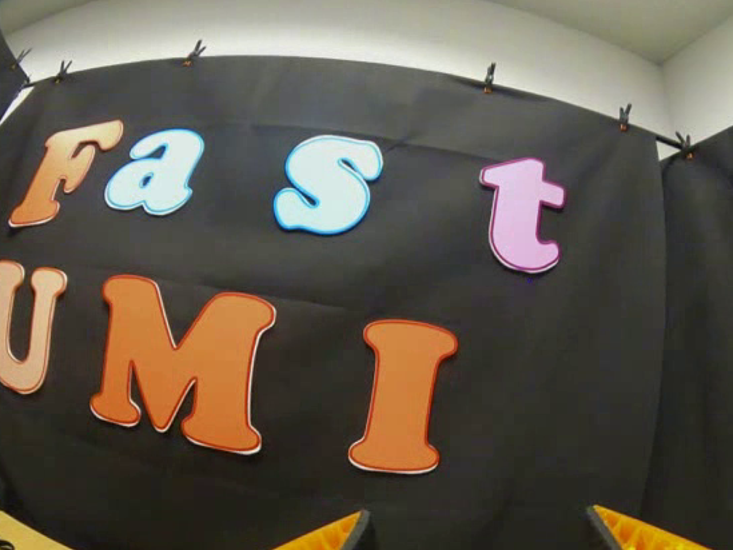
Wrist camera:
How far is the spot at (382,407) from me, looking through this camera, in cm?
62.1 cm
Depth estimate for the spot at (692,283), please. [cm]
72.2 cm
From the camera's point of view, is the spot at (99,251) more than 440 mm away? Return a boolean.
true
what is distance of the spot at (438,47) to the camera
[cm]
238.6 cm
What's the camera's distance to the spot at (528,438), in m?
0.627 m
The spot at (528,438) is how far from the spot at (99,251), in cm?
82.9 cm
